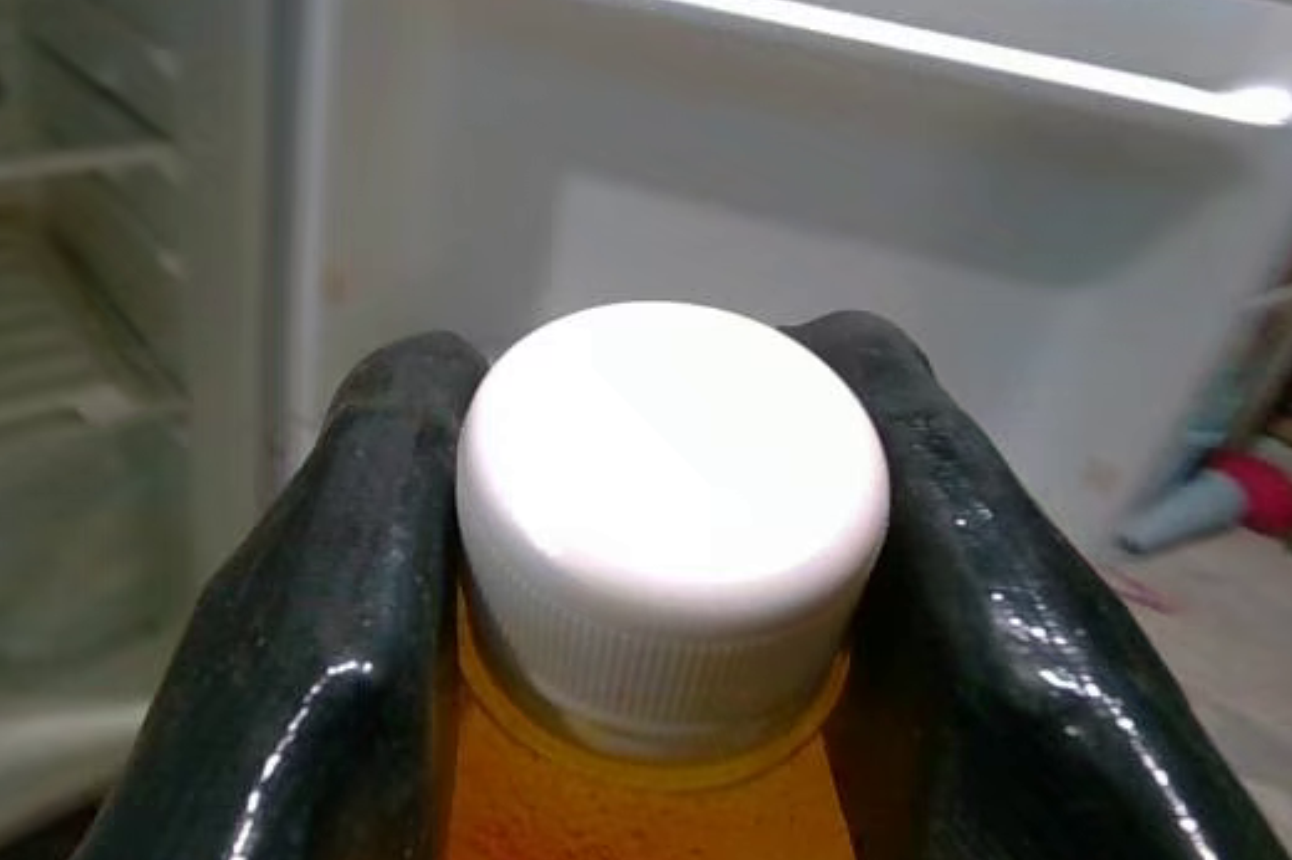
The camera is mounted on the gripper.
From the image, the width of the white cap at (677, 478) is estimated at twenty-seven millimetres.
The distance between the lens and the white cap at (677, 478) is sixty-four millimetres.
